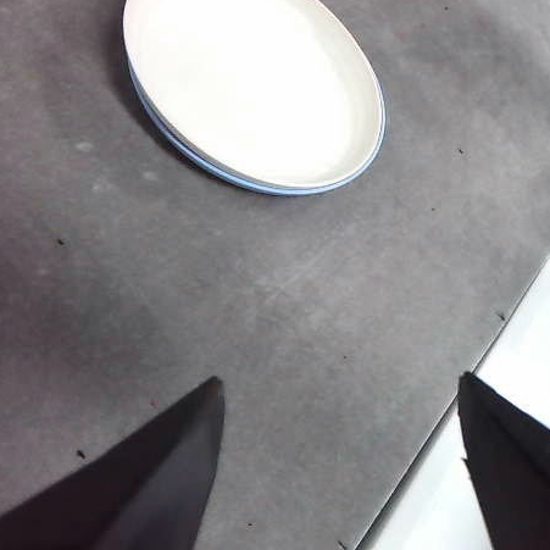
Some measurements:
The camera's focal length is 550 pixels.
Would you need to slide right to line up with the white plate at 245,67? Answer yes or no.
no

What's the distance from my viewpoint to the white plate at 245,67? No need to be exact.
From the lens, the white plate at 245,67 is about 17 in away.

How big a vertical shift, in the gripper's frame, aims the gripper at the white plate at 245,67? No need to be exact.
For the arm to point straight at the white plate at 245,67, its up/down shift in the gripper's own frame is 2 in up.

